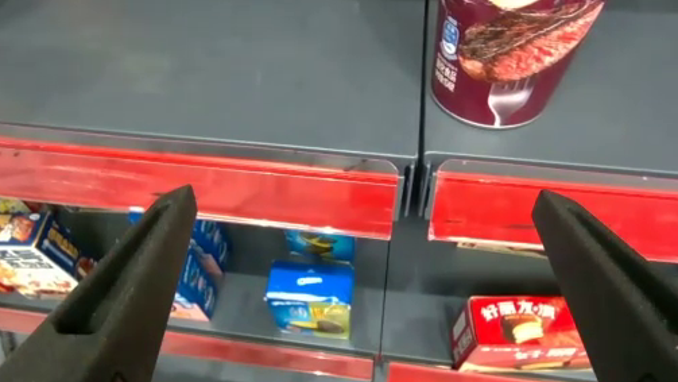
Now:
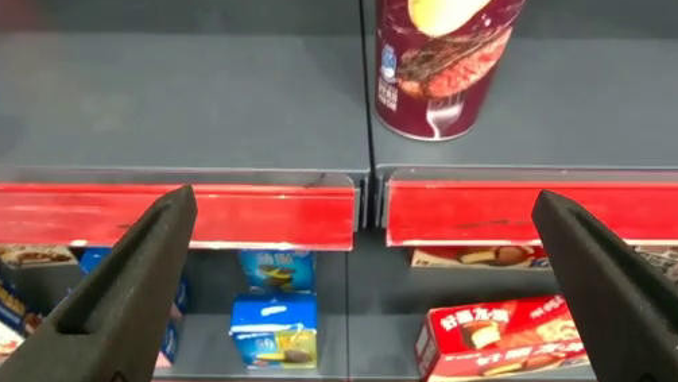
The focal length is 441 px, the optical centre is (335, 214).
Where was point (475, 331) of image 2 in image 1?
[517, 324]
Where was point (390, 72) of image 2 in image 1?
[451, 47]
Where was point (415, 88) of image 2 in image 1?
[478, 68]
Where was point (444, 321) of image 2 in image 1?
[484, 311]
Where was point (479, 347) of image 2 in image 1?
[519, 342]
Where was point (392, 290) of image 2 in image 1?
[435, 270]
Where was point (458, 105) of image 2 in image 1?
[526, 91]
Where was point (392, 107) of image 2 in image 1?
[450, 87]
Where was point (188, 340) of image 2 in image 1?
[226, 298]
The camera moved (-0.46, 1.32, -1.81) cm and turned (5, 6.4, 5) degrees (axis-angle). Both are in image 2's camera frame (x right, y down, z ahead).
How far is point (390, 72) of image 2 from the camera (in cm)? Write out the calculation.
Same point in image 1: (451, 47)
Lens distortion: small
Corrected for the turn = (451, 47) rotated by (-5, -6.4, -5) degrees = (385, 86)
Parallax in y = 86 - 72 = 14 px
Pixels from centre = 86 - 214 = -128 px
Depth = (focal length · move down - pixels from centre · move ahead) / parallax = (441 · 1.32 - (-128) · (-1.81)) / 14 = (582.12 - 231.68) / 14 = 350.44 / 14 = 25.0 cm
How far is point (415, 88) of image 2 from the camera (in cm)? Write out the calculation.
Same point in image 1: (478, 68)
Lens distortion: small
Corrected for the turn = (478, 68) rotated by (-5, -6.4, -5) degrees = (412, 104)
Parallax in y = 104 - 88 = 16 px
Pixels from centre = 104 - 214 = -110 px
Depth = (focal length · move down - pixels from centre · move ahead) / parallax = (441 · 1.32 - (-110) · (-1.81)) / 16 = (582.12 - 199.1) / 16 = 383.02 / 16 = 23.9 cm
